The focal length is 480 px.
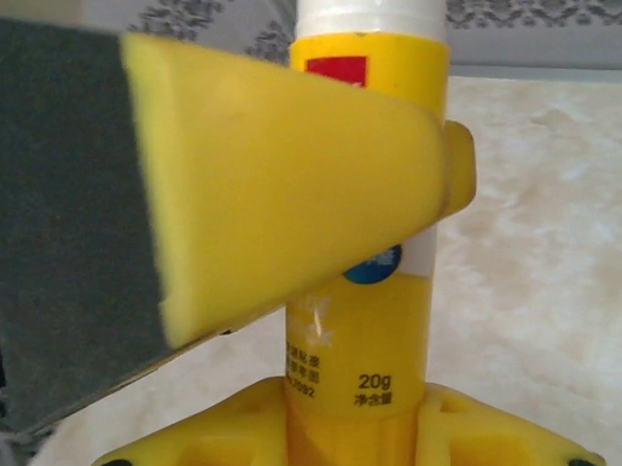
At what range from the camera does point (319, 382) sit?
0.07m

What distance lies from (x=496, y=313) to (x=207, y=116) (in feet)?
1.29

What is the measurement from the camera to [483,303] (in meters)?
0.41

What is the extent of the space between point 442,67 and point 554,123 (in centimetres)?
47.9

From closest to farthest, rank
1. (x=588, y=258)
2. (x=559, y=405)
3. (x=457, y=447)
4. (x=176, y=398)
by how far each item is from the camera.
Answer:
1. (x=457, y=447)
2. (x=559, y=405)
3. (x=588, y=258)
4. (x=176, y=398)

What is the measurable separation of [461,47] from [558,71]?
0.13 metres

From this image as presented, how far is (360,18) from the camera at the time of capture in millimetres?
65

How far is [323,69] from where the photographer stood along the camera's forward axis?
6.7cm

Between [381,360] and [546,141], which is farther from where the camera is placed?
[546,141]

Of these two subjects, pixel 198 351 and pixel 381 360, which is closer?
pixel 381 360

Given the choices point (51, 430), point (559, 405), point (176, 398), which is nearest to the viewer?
point (559, 405)

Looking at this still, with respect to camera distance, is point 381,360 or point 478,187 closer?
point 381,360

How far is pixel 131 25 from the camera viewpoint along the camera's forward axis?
2.006 ft

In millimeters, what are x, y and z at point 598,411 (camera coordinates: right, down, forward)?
(201, 125, 319)

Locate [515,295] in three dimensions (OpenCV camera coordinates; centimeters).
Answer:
(17.5, 5.3, 39.8)

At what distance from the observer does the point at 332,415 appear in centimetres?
7.4

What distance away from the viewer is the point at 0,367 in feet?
0.27

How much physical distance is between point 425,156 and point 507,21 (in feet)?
1.89

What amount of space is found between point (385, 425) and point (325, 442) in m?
0.01

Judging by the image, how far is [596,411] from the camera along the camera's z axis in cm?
32.0

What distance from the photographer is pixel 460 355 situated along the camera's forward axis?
1.289 feet

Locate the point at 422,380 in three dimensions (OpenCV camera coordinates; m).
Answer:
(0.019, 0.025, 0.079)

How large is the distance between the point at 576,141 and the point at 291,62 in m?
0.47
